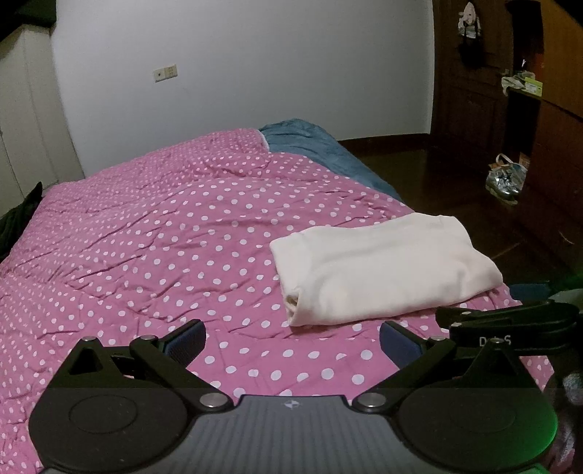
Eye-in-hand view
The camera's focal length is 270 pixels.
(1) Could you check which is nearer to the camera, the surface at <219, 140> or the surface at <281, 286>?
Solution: The surface at <281, 286>.
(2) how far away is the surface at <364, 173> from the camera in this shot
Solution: 70.8 cm.
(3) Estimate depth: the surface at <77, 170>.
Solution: 154.6 cm.
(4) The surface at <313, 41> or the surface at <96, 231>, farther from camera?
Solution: The surface at <313, 41>.
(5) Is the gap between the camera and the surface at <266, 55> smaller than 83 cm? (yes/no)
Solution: No.
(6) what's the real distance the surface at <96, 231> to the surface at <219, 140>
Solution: 66.2 cm.
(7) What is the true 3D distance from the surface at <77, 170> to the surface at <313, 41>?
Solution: 212.5 cm.
